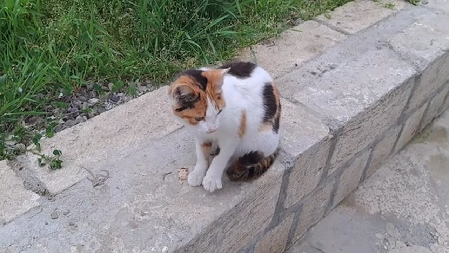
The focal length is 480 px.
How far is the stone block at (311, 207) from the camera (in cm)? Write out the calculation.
Edges: (334, 181), (293, 241)
Physical size ≈ 31.1 cm
Size in the image = √((334 − 293)² + (241 − 181)²) = 73 px
Distance from the camera = focal length × physical size / size in the image = 480 × 31.1 / 73 = 204.5 cm
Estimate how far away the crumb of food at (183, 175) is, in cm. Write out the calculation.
Edges: (183, 166), (181, 183)
Physical size ≈ 5.4 cm
Size in the image = √((183 − 181)² + (183 − 166)²) = 17 px
Distance from the camera = focal length × physical size / size in the image = 480 × 5.4 / 17 = 152.5 cm
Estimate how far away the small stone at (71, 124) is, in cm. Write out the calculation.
Edges: (64, 125), (75, 120)
Physical size ≈ 4.5 cm
Size in the image = √((75 − 64)² + (125 − 120)²) = 12 px
Distance from the camera = focal length × physical size / size in the image = 480 × 4.5 / 12 = 180.0 cm
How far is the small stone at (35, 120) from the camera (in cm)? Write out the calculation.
Edges: (25, 121), (43, 118)
Physical size ≈ 6.9 cm
Size in the image = √((43 − 25)² + (121 − 118)²) = 18 px
Distance from the camera = focal length × physical size / size in the image = 480 × 6.9 / 18 = 184.0 cm
